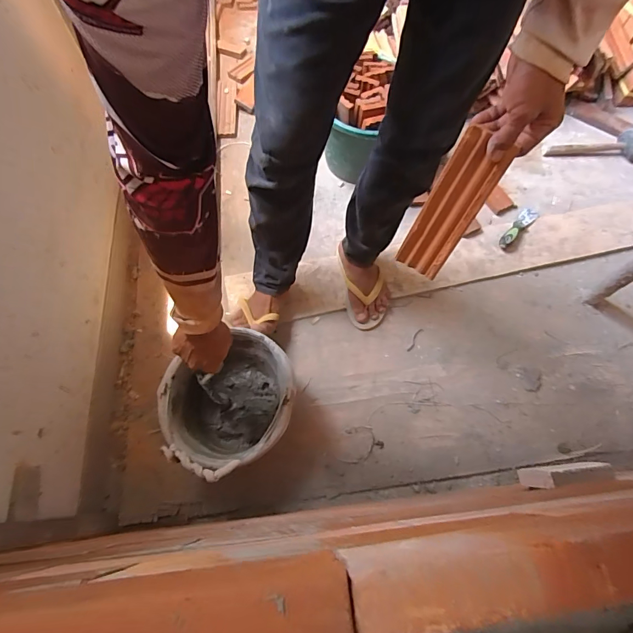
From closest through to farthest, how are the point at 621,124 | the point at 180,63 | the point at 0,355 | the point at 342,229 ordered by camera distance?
the point at 180,63
the point at 0,355
the point at 342,229
the point at 621,124

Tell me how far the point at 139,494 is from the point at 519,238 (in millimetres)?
1093

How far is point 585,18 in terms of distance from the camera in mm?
342

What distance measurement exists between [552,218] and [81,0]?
119.3 cm

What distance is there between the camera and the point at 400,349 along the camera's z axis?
0.93 m

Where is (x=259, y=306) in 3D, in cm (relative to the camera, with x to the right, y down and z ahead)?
(-12.7, -2.3, 87.1)

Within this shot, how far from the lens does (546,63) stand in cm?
36.5

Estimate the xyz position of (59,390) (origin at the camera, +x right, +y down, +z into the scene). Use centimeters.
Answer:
(-44.4, 12.9, 67.5)

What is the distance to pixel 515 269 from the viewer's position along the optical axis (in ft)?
3.38

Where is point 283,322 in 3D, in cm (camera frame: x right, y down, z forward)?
(-8.1, 1.6, 96.6)

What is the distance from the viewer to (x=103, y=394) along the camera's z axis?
2.750 ft

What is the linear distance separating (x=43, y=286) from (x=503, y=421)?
3.072 feet

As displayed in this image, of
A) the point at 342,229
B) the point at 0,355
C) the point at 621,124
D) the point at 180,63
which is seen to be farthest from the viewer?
the point at 621,124

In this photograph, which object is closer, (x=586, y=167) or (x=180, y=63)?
(x=180, y=63)

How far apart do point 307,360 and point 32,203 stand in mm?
604

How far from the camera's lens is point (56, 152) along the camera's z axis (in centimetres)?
73.6

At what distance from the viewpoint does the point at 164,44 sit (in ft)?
0.89

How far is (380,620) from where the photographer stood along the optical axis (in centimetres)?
11.1

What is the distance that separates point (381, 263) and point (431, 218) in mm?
529

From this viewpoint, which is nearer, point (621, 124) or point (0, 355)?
point (0, 355)

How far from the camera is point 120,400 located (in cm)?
86.6

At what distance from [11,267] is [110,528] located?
50.2cm

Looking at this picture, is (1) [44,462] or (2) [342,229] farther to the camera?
(2) [342,229]
